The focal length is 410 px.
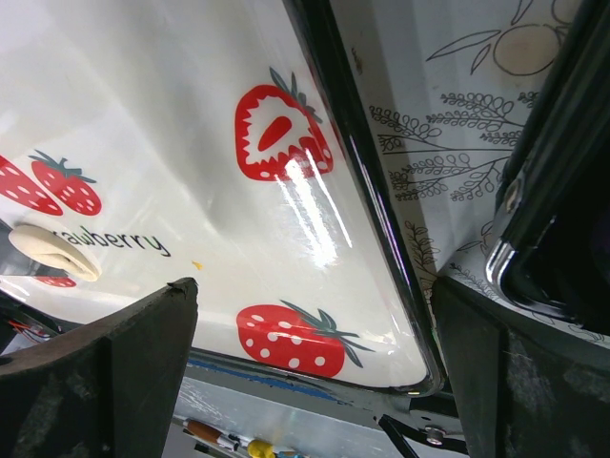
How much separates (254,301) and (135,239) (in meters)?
0.07

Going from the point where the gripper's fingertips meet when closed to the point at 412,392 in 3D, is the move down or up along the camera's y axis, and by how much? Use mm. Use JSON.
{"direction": "down", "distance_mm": 66}

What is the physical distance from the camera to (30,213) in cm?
22.5

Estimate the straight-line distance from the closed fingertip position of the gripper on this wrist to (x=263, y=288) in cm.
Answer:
5.6

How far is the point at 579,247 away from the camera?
0.219 feet

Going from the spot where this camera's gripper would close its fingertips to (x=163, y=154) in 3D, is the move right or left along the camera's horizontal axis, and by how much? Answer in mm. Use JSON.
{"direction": "left", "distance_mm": 52}

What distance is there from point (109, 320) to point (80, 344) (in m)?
0.02

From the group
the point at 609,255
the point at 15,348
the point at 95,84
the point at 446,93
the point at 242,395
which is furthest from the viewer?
the point at 15,348

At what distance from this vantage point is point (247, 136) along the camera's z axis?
12.2 centimetres

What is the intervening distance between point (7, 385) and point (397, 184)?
98 mm

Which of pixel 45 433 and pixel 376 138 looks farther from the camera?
pixel 376 138

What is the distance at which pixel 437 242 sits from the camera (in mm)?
132

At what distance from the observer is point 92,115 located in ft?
0.46

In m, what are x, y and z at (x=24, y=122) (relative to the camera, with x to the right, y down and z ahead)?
(-0.106, -0.040, 0.157)

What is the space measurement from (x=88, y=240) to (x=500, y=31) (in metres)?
0.22

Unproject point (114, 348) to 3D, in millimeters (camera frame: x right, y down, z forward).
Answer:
(-41, 26, 90)

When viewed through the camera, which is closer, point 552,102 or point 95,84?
point 552,102

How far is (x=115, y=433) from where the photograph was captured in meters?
0.09

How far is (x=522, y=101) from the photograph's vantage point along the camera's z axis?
0.09 meters

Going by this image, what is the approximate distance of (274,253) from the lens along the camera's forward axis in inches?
6.67

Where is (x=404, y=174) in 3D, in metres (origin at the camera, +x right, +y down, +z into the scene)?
(0.028, -0.015, 0.114)

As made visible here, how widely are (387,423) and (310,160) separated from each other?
223mm

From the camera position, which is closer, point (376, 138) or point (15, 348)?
point (376, 138)

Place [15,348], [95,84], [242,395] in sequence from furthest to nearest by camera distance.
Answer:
1. [15,348]
2. [242,395]
3. [95,84]

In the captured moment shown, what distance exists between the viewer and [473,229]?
122mm

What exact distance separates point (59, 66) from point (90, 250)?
0.14 metres

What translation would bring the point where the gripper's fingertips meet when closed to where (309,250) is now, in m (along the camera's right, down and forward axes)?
(-0.002, -0.012, 0.009)
